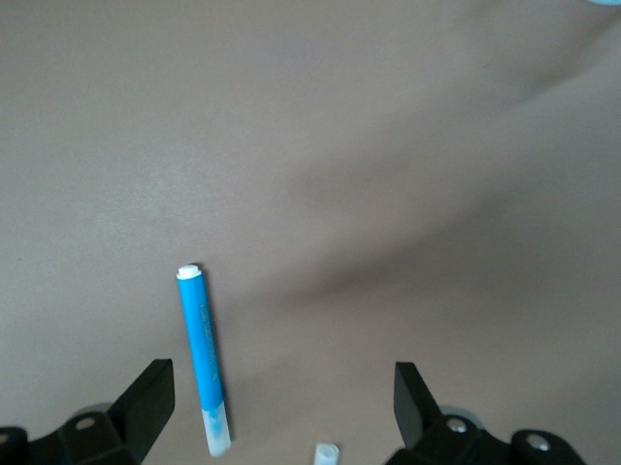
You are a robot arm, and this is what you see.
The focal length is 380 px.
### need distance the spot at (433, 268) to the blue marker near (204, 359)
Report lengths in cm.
Roughly 15.9 centimetres.

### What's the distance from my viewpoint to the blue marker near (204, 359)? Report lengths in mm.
Roughly 243 millimetres.

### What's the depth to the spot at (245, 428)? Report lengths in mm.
Roughly 263 millimetres.

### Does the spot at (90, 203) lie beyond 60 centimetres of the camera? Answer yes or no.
No.

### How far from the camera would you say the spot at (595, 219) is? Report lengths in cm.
Roughly 23.0 centimetres.

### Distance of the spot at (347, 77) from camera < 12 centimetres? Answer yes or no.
No.

